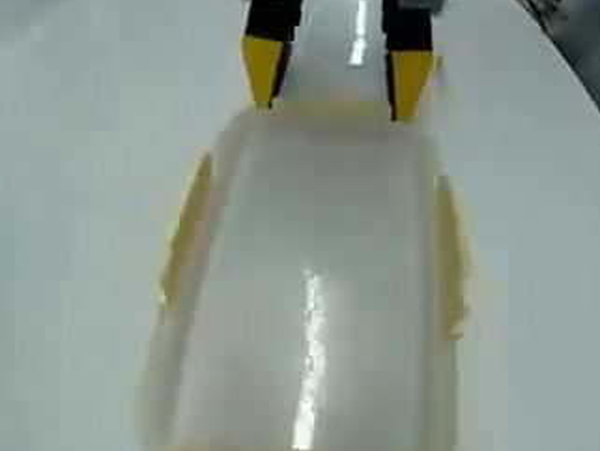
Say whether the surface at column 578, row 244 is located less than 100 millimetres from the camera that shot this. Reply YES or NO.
NO
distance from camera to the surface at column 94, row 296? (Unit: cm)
15.4 centimetres
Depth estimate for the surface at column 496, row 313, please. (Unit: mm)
143 millimetres
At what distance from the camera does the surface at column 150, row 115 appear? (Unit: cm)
22.8 centimetres
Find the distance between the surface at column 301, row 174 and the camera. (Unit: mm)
178 millimetres
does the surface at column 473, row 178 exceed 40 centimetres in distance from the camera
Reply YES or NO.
NO
